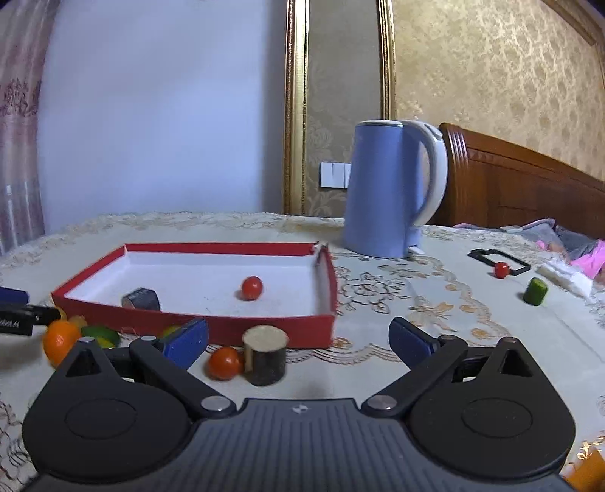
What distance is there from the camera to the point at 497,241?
58.7cm

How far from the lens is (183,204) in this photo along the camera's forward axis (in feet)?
3.492

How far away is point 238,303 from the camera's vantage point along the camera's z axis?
31.5cm

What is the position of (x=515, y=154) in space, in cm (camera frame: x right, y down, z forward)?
(104.4, -47.9, 101.6)

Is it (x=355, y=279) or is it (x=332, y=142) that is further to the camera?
(x=332, y=142)

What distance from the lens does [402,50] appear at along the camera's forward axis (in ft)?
2.952

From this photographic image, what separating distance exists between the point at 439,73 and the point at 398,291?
3.701 feet

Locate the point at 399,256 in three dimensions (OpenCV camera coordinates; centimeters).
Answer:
(17.2, 0.4, 46.9)

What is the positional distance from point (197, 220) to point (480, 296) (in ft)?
2.148

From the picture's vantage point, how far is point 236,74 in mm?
927

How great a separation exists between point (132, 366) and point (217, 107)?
1.103m

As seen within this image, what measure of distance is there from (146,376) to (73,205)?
54.78 inches

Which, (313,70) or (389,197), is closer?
(389,197)

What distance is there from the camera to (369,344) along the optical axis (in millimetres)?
247

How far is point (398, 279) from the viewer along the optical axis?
0.381 m

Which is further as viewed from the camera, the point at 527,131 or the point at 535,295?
the point at 527,131

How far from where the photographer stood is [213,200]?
1075mm
